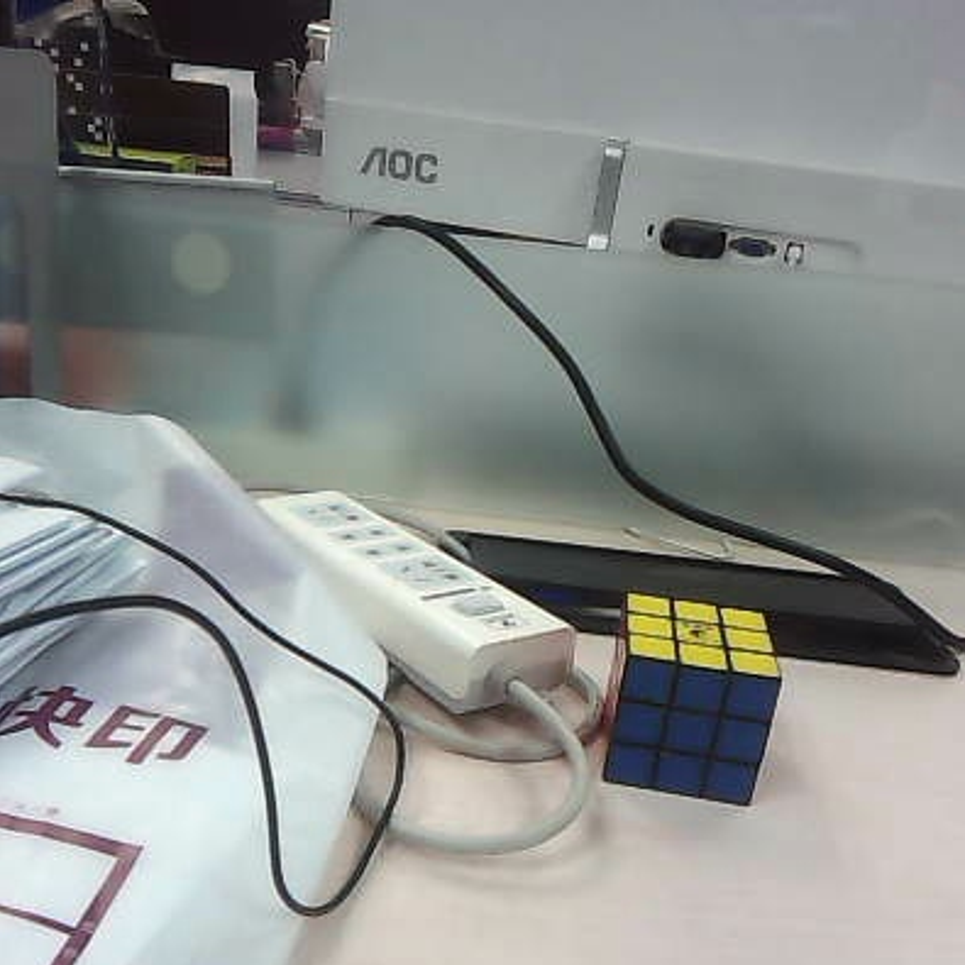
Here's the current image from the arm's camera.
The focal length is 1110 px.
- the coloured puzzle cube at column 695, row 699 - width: 2.3 inches.
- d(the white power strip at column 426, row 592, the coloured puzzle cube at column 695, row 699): 5.0 inches.
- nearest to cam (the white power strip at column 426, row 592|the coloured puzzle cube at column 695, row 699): The coloured puzzle cube.
